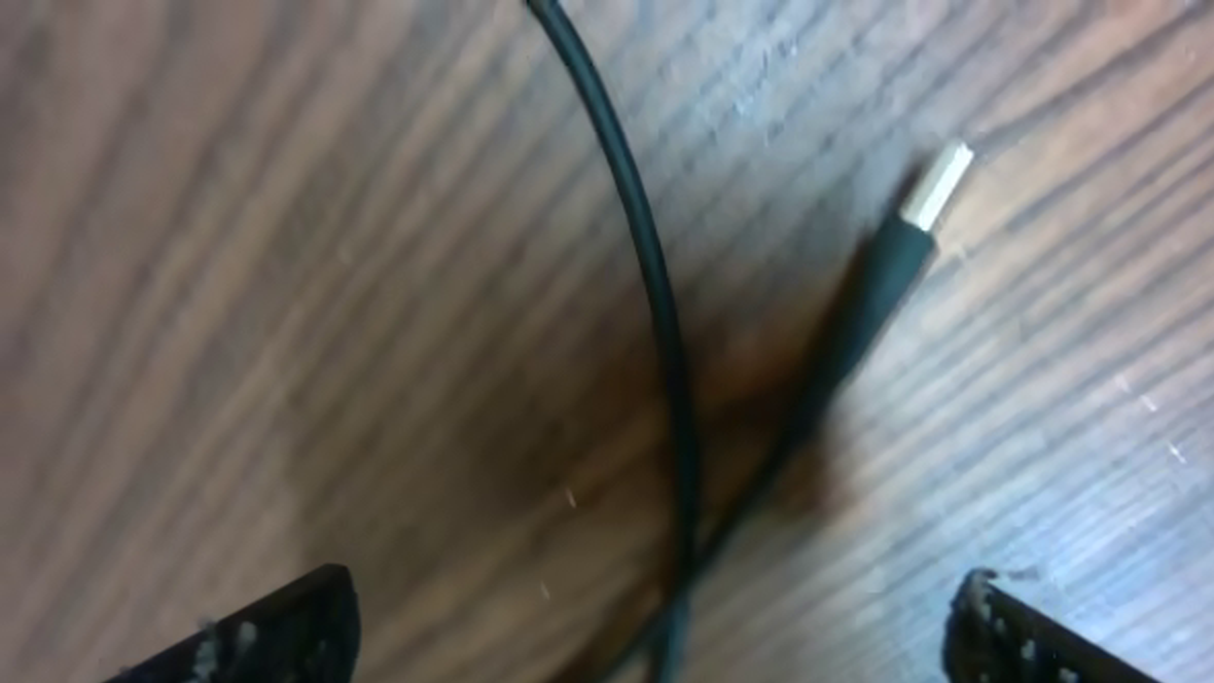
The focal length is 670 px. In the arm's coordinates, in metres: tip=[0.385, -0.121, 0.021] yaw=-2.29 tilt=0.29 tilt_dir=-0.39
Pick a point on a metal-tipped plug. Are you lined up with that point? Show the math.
Metal-tipped plug: at (937, 188)
Where the gripper would land: (670, 529)
Gap right in the picture: about 0.043 m
Gap up in the picture: about 0.060 m
Picture right, in the arm's axes = (cos(yaw), sin(yaw)) = (cos(-2.29), sin(-2.29)) = (-0.659, -0.752)
Picture up, in the arm's axes = (-sin(yaw), cos(yaw)) = (0.752, -0.659)
Move = gap right * picture right + gap up * picture up = 0.043 * (-0.659, -0.752) + 0.060 * (0.752, -0.659) = (0.017, -0.072) m
Goal = tip + move = (0.385, -0.121) + (0.017, -0.072) = (0.402, -0.193) m
Distance to move = sqrt(0.017^2 + (-0.072)^2) = 0.074 m
Lined up (within 0.02 m)? 0.074 >= 0.02, so no
